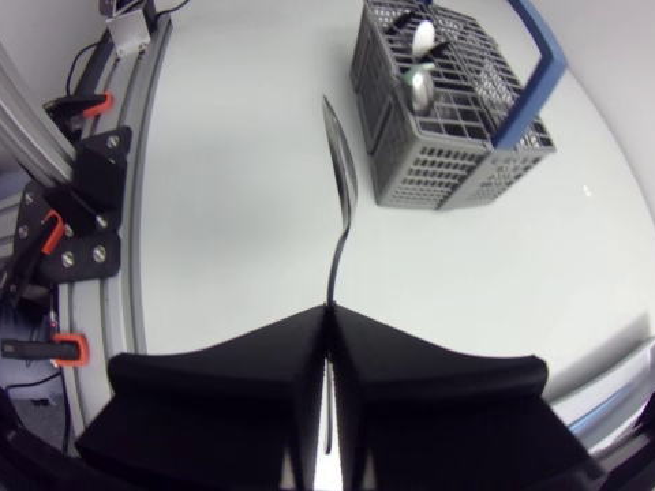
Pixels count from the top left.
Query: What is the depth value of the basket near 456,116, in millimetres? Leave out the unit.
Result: 204
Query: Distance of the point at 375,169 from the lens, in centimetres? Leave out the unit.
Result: 29.8
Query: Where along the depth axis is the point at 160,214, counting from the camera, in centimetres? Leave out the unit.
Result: 27.8
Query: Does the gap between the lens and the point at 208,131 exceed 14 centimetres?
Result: Yep
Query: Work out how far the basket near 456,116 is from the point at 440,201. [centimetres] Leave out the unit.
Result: 10.7
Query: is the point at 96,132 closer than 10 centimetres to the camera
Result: Nope
